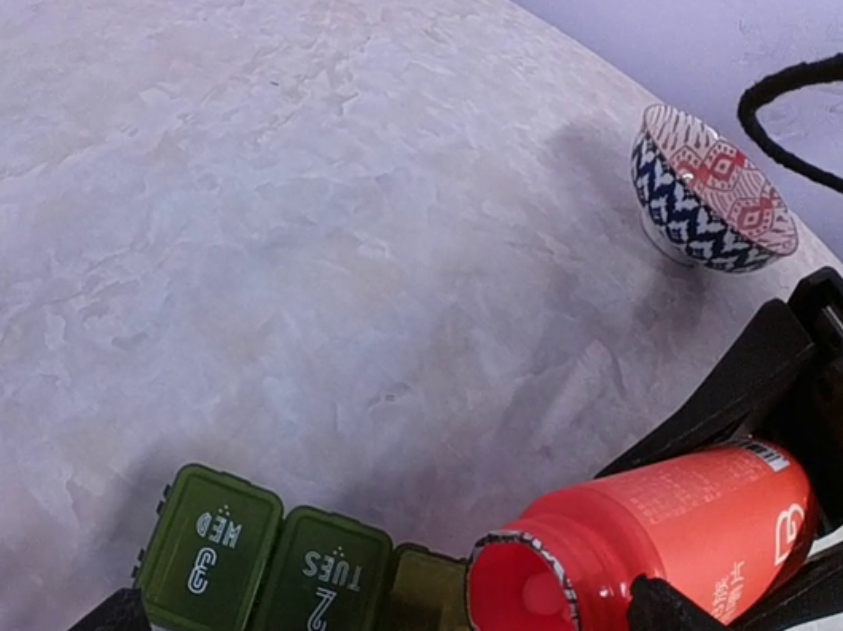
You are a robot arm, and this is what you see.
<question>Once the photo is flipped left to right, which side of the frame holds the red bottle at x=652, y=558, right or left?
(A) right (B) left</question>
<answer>B</answer>
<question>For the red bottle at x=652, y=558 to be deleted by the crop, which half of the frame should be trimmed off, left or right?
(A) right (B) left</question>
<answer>A</answer>
